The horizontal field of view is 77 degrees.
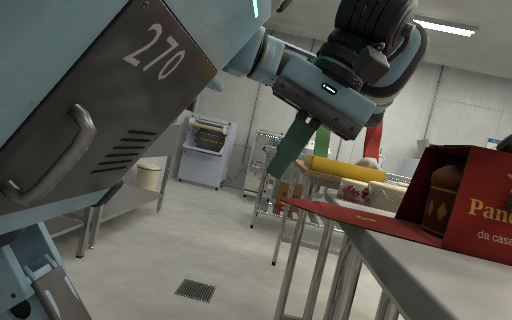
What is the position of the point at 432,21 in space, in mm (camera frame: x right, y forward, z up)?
(2193, 3995, 1721)

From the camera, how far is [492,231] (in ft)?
1.029

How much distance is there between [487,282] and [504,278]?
38mm

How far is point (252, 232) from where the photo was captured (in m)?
3.291

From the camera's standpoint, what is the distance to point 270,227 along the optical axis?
11.991ft

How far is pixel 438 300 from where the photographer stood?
177 mm

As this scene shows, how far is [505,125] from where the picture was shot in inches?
215.15

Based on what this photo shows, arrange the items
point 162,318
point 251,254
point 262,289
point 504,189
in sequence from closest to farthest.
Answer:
point 504,189 < point 162,318 < point 262,289 < point 251,254

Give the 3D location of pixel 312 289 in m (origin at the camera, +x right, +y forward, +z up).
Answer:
(0.218, 1.240, -0.500)

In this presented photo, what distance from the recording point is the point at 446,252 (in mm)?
306

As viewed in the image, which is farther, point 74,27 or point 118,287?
point 118,287

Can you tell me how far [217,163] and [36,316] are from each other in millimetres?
4709

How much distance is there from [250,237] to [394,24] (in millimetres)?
2917

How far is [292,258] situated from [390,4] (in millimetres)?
1140

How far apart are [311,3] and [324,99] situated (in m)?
4.534

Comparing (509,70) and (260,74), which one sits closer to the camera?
(260,74)

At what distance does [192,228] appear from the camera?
2.976 metres

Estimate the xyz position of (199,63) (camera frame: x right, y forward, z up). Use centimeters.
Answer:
(-6.8, 38.8, 11.6)

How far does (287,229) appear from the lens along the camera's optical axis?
3740 mm

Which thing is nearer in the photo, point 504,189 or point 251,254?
point 504,189

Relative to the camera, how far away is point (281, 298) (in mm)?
1336

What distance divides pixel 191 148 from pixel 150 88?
182.25 inches

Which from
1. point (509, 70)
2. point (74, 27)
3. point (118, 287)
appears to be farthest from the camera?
point (509, 70)
